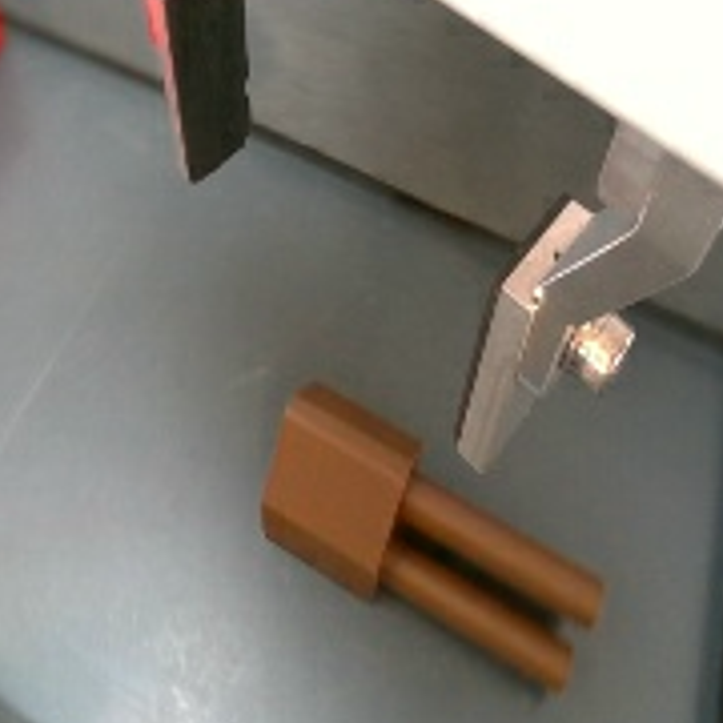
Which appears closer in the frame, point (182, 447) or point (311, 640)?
point (311, 640)

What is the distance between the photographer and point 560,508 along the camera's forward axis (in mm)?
228

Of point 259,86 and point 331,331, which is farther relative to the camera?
point 259,86

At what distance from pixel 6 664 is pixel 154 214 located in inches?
5.94

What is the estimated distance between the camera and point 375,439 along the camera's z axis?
0.19 metres

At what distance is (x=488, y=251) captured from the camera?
11.01 inches

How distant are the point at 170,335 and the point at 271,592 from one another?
9.0 cm

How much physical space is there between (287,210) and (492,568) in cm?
15.3

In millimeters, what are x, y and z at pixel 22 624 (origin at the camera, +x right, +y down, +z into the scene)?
(-109, 64, 190)

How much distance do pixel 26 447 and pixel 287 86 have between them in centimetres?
16.2

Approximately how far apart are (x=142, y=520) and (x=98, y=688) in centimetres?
4.4

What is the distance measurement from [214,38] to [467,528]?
4.75 inches

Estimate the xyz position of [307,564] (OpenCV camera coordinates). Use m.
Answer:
(-0.018, 0.051, 0.209)

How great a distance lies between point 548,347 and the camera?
11.8cm

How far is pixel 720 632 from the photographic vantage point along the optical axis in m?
0.21

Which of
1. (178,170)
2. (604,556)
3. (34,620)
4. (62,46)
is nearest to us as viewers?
(34,620)

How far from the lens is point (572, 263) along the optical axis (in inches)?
4.37

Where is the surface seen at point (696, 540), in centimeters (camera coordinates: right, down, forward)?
(11.7, 4.7, 22.7)

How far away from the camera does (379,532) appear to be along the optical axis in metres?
0.19

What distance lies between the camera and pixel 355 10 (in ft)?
0.90

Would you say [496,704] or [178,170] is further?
[178,170]

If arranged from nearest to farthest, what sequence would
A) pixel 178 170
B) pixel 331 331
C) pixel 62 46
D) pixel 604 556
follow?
pixel 604 556 → pixel 331 331 → pixel 178 170 → pixel 62 46

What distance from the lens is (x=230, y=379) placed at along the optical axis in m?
0.24
